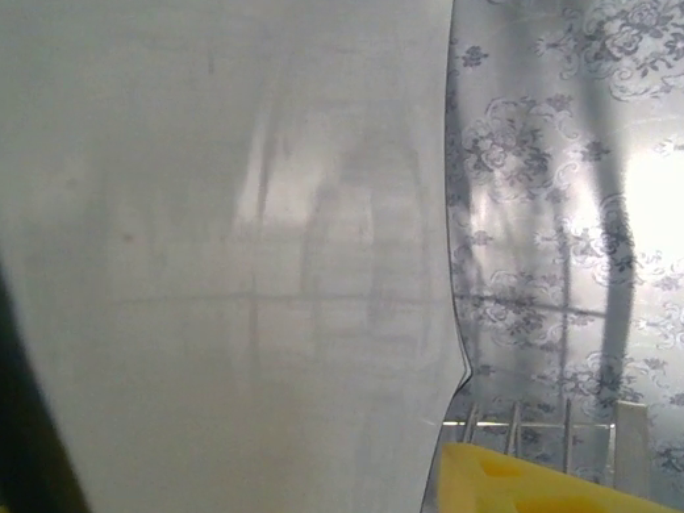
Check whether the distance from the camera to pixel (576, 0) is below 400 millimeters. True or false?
True
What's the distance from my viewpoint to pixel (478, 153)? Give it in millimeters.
Roughly 327 millimeters.
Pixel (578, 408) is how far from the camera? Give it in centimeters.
38.8 centimeters.
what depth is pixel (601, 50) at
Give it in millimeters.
Somewhere near 275 millimeters.
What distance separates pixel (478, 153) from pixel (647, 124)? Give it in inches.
3.6 inches or so.
